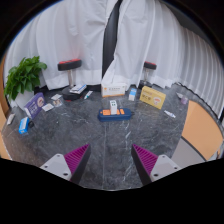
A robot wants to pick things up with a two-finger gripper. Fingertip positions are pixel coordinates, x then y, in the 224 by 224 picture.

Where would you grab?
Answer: [[106, 107], [118, 106]]

